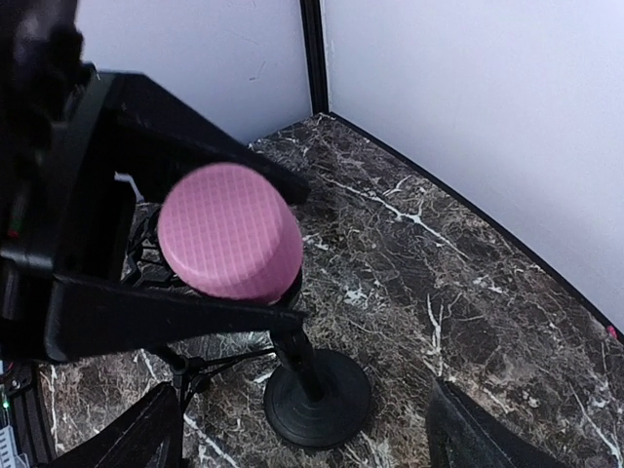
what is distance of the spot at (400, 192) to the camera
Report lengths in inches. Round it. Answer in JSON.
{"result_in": 21}
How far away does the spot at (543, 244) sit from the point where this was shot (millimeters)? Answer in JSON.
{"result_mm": 415}
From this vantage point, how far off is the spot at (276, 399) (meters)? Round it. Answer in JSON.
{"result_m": 0.32}
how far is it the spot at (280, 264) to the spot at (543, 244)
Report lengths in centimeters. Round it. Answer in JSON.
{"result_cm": 49}
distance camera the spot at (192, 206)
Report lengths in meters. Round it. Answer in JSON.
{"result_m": 0.09}
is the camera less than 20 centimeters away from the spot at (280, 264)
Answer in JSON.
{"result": true}
